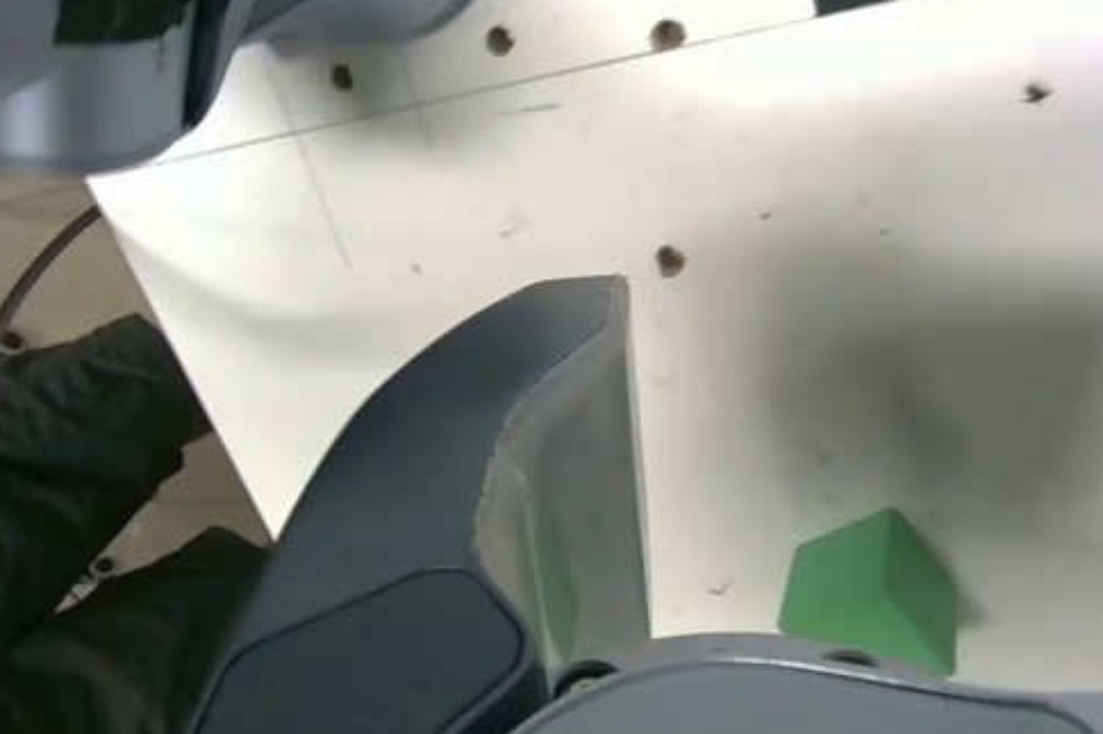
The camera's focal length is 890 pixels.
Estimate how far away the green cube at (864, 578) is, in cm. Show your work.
Actual size ≈ 5.6 cm
Endpoints: (791, 559), (959, 603)
Size in the image = √((959 - 791)² + (603 - 559)²) = 174 px
Distance from the camera = focal length × actual size / size in the image = 890 × 5.6 / 174 = 28.6 cm
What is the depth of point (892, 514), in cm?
29.5
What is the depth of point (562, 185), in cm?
27.6
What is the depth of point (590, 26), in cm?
24.8
